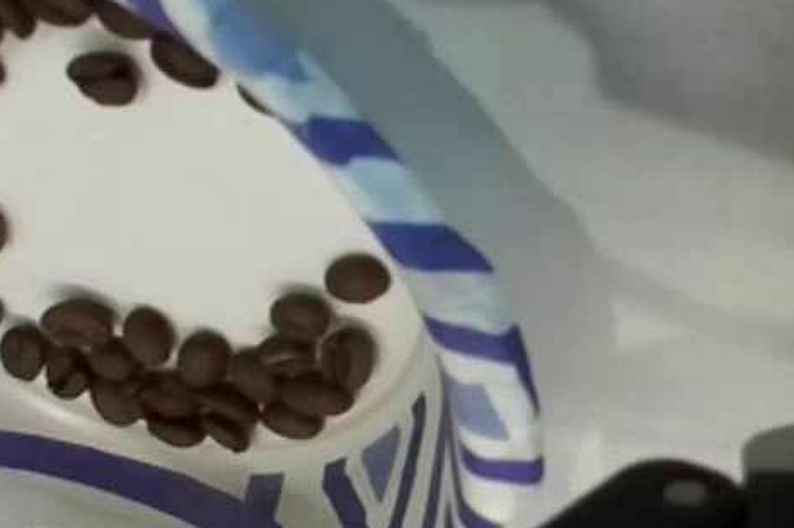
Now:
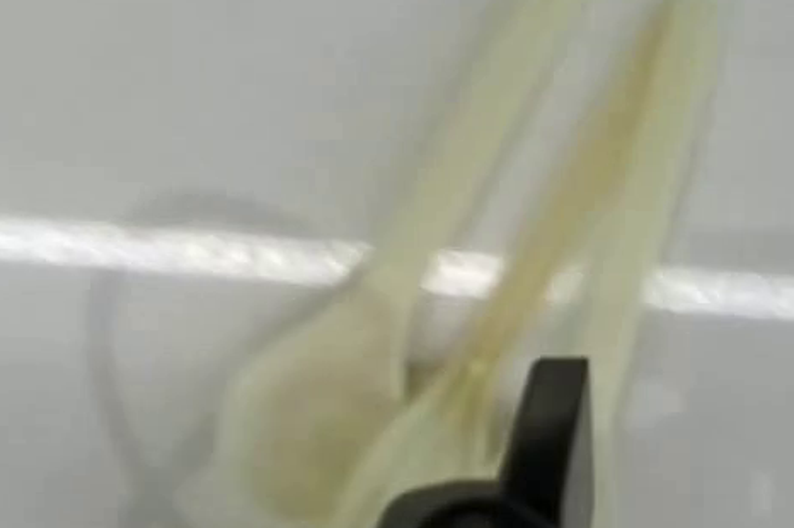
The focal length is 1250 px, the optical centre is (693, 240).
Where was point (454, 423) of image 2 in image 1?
out of view
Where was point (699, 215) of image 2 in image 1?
out of view
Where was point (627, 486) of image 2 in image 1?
out of view
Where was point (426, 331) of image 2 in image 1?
out of view
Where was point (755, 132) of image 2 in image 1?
out of view
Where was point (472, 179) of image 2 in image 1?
out of view
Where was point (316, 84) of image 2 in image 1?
out of view
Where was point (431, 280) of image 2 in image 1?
out of view
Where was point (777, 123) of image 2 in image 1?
out of view
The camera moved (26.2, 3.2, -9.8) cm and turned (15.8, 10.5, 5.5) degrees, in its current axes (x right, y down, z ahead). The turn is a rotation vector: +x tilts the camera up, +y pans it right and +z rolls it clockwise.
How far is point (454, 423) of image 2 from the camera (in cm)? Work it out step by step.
Match in image 1: out of view, so can't triangulate
Estimated depth: about 27.1 cm
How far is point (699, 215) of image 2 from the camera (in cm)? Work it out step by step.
Match in image 1: out of view, so can't triangulate
Estimated depth: about 25.6 cm
